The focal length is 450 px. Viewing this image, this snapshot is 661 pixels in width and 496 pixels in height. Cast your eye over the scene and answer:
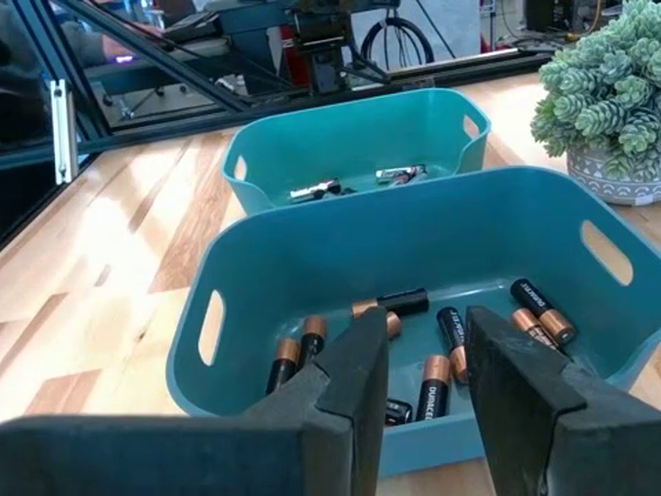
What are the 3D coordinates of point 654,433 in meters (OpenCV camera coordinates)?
(0.031, 0.018, 0.039)

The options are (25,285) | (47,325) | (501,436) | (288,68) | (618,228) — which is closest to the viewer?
(501,436)

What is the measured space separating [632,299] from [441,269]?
11.6 cm

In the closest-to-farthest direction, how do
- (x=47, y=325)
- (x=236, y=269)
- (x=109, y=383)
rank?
(x=236, y=269)
(x=109, y=383)
(x=47, y=325)

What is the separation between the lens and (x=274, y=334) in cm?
28.6

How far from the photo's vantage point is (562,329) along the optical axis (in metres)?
0.227

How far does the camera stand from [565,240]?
0.783 feet

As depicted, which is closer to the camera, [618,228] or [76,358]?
[618,228]

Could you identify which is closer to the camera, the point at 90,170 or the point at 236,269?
the point at 236,269

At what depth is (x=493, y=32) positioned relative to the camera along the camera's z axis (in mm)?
3180

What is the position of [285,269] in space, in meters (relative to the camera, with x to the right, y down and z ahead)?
(-0.027, 0.013, 0.283)

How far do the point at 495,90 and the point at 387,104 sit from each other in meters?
0.302

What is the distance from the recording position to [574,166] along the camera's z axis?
0.338m

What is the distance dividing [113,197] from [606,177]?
1.705ft

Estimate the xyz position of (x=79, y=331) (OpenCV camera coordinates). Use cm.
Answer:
(-18.3, 6.1, 34.8)

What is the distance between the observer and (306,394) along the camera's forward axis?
2.56 inches

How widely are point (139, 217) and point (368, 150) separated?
252 mm

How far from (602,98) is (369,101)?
0.680 ft

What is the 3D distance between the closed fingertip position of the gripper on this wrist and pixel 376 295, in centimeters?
18.6

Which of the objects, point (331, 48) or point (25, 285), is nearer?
point (25, 285)

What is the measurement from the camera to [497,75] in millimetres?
691

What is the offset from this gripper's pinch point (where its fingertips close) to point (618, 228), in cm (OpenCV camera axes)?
(11.0, -2.9, 8.5)

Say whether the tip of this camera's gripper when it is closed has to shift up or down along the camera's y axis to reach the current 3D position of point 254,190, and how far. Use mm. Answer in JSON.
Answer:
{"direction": "up", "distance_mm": 59}

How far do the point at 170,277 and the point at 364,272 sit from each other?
0.183m

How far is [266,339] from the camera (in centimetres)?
27.8

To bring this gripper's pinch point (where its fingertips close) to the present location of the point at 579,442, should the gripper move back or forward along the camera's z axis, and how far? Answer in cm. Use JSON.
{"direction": "back", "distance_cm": 5.5}

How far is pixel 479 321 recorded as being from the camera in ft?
0.298
